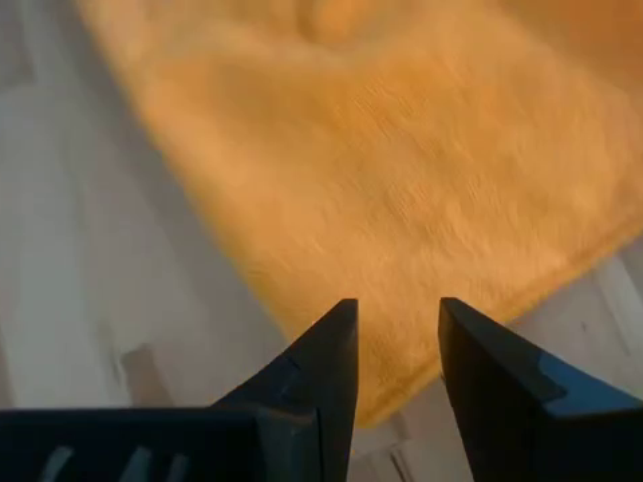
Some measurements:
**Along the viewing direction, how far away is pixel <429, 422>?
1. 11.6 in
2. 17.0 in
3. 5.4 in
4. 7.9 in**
3. 5.4 in

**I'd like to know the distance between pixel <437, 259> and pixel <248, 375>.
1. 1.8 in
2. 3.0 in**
2. 3.0 in

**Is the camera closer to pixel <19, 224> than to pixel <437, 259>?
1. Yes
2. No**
2. No

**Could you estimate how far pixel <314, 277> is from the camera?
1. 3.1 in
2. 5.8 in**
2. 5.8 in

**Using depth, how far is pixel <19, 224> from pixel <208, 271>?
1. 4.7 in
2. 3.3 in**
2. 3.3 in

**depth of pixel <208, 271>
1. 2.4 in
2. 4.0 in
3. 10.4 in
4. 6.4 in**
4. 6.4 in

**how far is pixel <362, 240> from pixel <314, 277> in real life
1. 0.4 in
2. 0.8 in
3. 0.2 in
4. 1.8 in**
2. 0.8 in

